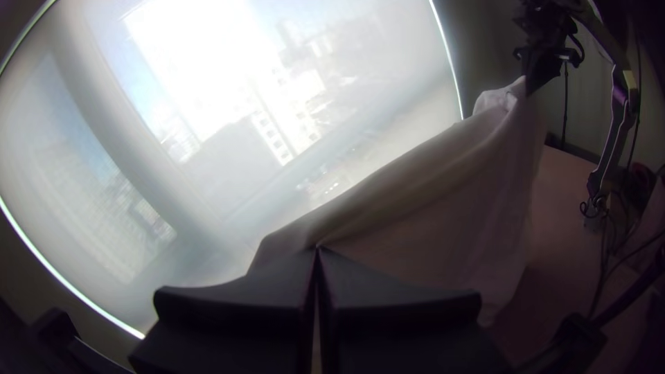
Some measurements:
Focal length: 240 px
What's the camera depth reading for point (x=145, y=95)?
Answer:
19.2 in
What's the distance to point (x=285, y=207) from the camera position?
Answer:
31.9 in
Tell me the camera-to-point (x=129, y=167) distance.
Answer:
20.2 in
